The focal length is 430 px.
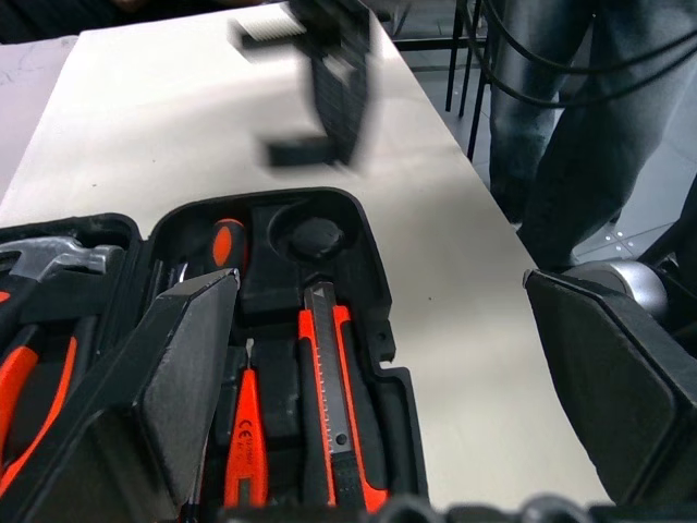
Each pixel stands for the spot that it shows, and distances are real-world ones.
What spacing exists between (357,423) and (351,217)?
130 millimetres

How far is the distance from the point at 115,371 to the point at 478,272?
0.227 m

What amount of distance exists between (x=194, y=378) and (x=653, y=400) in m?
0.073

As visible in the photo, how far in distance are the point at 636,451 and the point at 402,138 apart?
1.044 ft

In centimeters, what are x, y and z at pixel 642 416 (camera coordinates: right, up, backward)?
(4.5, -2.4, -6.5)

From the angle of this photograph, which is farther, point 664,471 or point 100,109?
point 100,109

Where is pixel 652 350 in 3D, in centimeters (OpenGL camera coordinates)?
(4.7, -1.4, -6.5)

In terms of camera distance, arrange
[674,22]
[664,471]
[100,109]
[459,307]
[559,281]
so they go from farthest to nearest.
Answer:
[674,22] > [100,109] > [459,307] > [559,281] > [664,471]

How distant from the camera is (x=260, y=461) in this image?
0.183m

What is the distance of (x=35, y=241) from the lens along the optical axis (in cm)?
26.7

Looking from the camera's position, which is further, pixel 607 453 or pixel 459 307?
pixel 459 307

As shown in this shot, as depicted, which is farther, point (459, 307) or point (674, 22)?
point (674, 22)

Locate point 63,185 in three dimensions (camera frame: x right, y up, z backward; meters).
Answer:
(-0.235, 0.063, -0.355)

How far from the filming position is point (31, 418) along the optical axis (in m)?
0.199

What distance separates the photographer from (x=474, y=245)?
0.900 ft

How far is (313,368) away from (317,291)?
0.047m

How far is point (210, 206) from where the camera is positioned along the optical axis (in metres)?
0.283

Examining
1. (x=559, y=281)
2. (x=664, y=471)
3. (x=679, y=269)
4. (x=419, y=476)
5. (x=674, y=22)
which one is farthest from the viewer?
(x=674, y=22)

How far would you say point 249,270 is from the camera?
9.72 inches

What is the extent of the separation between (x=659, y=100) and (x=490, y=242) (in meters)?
0.562

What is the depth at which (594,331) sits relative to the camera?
3.02 inches

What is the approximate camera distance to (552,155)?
2.623 ft

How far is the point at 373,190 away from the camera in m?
0.318
